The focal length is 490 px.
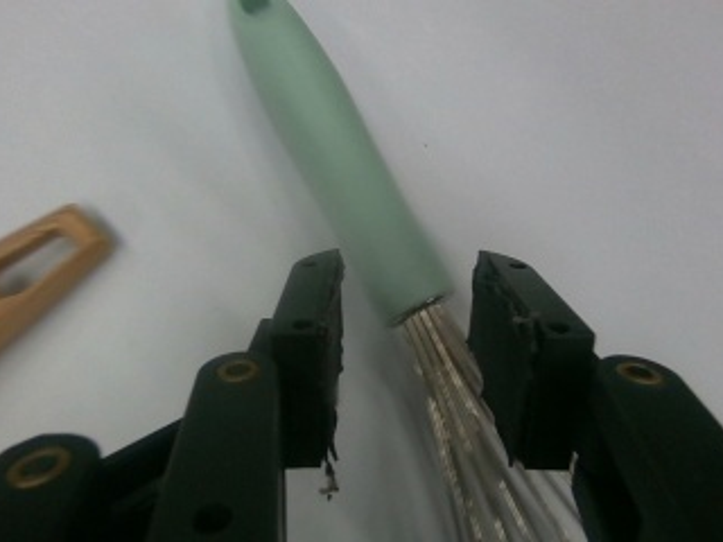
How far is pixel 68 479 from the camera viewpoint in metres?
0.053

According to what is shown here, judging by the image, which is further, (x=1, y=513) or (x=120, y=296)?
(x=120, y=296)

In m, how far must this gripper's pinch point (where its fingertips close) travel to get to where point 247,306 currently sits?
0.051

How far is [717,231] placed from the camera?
7.27 inches

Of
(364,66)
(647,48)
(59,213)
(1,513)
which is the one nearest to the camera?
(1,513)

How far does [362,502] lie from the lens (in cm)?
13.4

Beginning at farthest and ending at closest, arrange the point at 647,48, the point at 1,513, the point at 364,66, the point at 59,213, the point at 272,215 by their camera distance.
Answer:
the point at 647,48 > the point at 364,66 > the point at 272,215 > the point at 59,213 > the point at 1,513

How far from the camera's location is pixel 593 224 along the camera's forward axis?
6.87 inches

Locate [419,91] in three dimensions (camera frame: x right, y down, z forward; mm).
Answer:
(21, -65, 176)

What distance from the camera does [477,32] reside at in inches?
7.47

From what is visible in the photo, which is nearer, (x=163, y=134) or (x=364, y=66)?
(x=163, y=134)

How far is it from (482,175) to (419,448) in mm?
93

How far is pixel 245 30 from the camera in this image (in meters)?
0.158

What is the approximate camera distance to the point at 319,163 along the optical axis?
0.137m

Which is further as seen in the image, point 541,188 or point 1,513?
point 541,188

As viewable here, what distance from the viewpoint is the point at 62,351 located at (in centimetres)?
12.9

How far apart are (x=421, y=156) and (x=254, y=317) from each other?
0.078 metres

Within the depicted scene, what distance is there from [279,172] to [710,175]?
0.167 meters

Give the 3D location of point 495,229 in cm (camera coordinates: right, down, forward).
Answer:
(4.5, -1.4, 16.6)

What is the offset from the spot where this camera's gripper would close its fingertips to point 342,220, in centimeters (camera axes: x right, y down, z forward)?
(-1.3, -2.0, 1.9)

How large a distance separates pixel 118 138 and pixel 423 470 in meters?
0.134

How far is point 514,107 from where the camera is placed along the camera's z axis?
0.183 metres

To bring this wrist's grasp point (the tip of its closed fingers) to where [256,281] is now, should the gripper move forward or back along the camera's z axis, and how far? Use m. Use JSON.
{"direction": "forward", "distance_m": 0.032}

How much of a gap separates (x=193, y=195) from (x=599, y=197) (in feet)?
0.463

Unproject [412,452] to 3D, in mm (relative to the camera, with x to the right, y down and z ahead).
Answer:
(14, 52, 140)

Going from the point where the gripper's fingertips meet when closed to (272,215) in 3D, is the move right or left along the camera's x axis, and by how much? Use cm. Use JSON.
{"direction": "left", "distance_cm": 3.6}

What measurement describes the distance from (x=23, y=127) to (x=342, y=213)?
100 millimetres
